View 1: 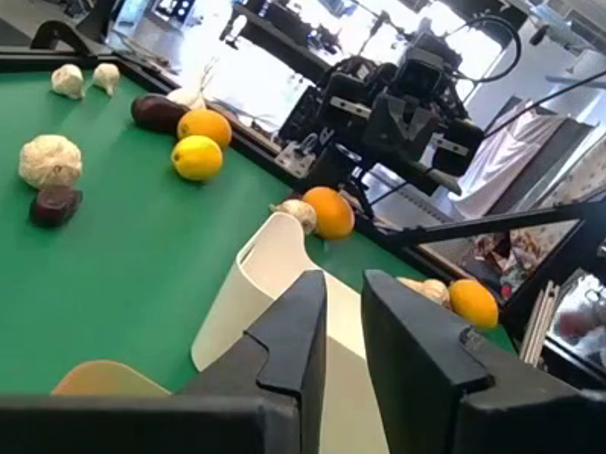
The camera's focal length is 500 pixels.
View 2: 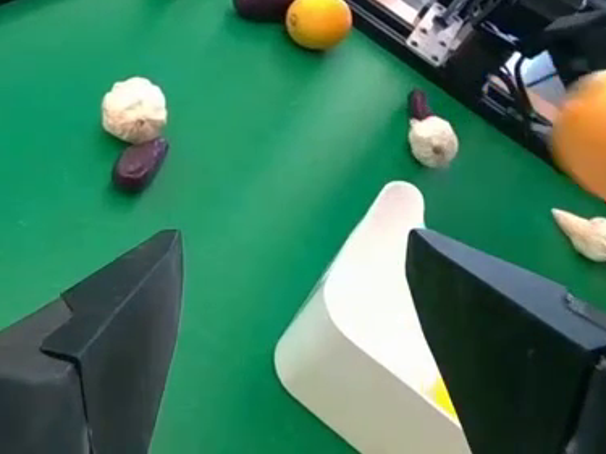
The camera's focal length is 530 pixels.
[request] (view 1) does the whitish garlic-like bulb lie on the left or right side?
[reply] left
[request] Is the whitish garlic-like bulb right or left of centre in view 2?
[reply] left
